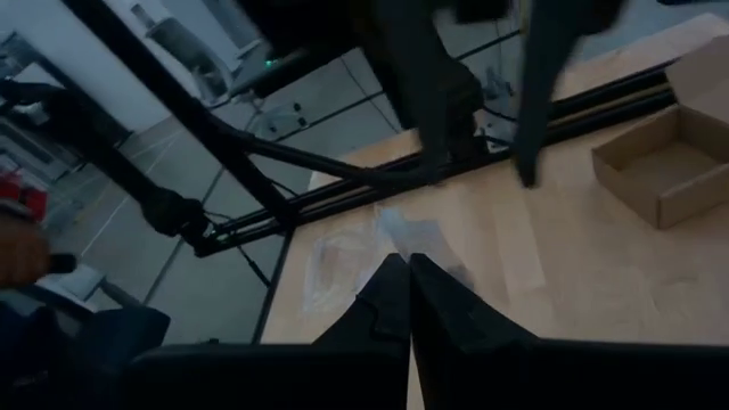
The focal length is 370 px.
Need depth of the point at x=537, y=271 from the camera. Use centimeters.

42.0 cm

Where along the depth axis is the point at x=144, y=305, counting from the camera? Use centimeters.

125.7 cm

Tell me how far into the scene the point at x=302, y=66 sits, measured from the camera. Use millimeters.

891 mm

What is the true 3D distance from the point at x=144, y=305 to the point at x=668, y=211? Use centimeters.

143.1 cm

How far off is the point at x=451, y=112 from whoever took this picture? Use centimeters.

50.7 cm

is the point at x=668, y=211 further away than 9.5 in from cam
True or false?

True

